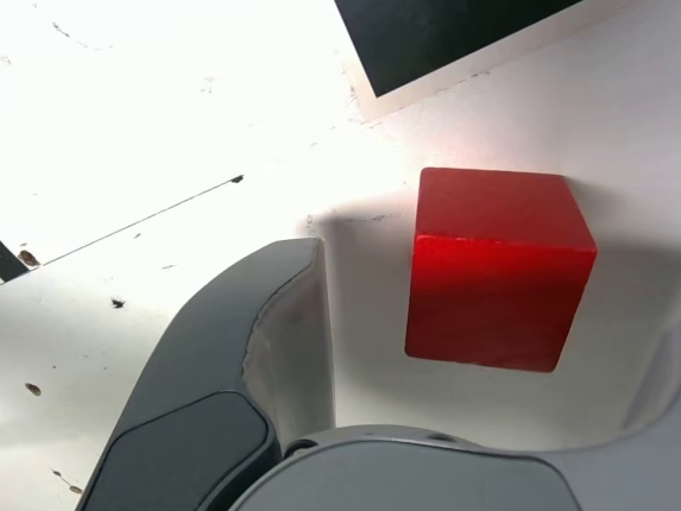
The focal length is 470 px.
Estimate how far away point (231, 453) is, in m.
0.066
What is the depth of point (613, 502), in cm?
5.2
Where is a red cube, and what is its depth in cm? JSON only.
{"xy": [498, 266], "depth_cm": 10.3}
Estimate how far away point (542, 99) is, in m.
0.119
